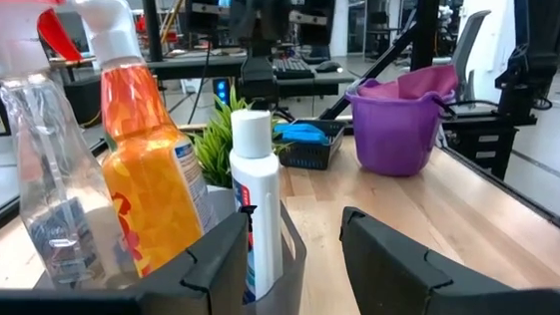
Can you tell how much farther the camera is from the point at (462, 64) than from the white bottle at (256, 197)? Use millimetres.
Roughly 2052 mm.
Along the viewing direction, how far away is the point at (133, 45)? Use millimetres.
Roughly 242 mm.
Depth-wise, the point at (174, 69) or the point at (259, 157): which comes first?
The point at (259, 157).
Please tell me the depth of the point at (200, 217) as seen from the camera. Use millimetres.
Roughly 237 mm.
The point at (238, 34) — depth? Use millimetres.
Roughly 381 mm.
how far away is the white bottle at (256, 197) from the point at (31, 150)
Use millimetres.
Roughly 142 mm.
